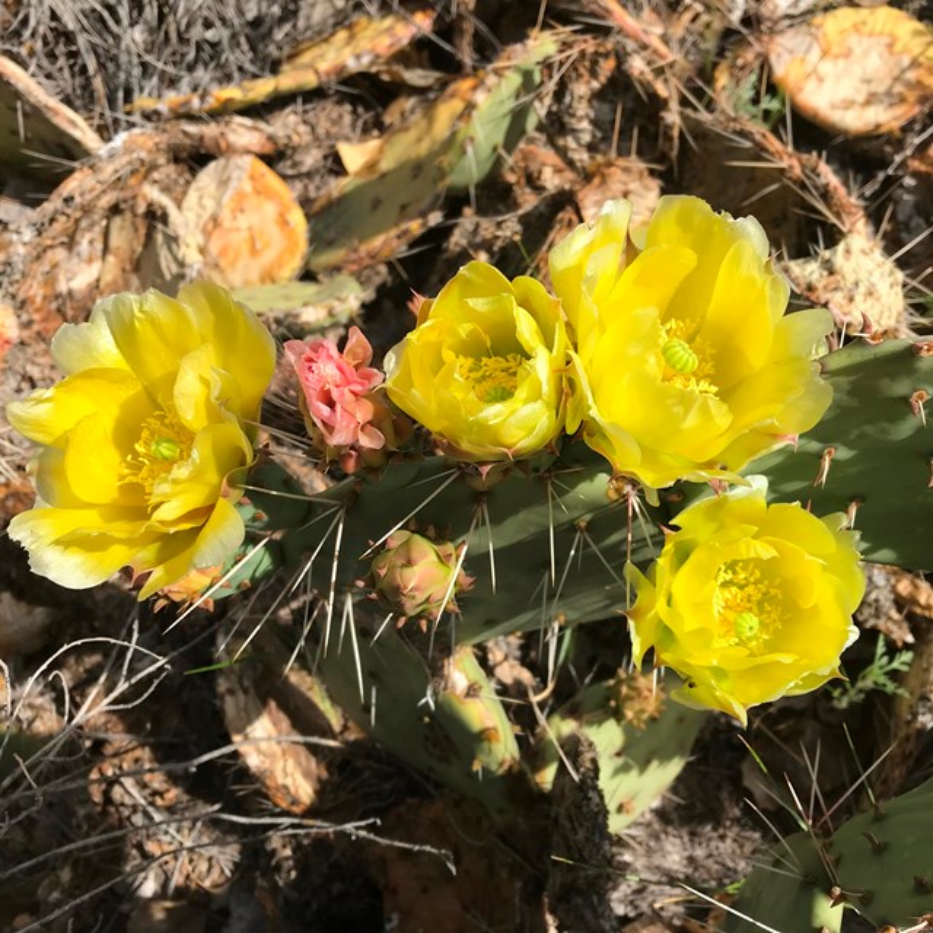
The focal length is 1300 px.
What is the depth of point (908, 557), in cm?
39.3
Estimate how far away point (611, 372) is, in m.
0.321
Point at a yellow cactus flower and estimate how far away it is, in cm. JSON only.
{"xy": [145, 438], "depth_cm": 36.7}
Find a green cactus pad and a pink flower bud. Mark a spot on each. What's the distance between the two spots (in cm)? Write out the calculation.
Green cactus pad: pixel (512, 532), depth ≈ 39.9 cm
Pink flower bud: pixel (338, 392), depth ≈ 34.7 cm
Difference across the image ≈ 6.2 cm
Depth difference = 39.9 − 34.7 = 5.2 cm
Straight-line distance = √(difference across the image² + depth difference²) = √(6.2² + 5.2²) = 8.1 cm
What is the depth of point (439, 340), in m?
0.332
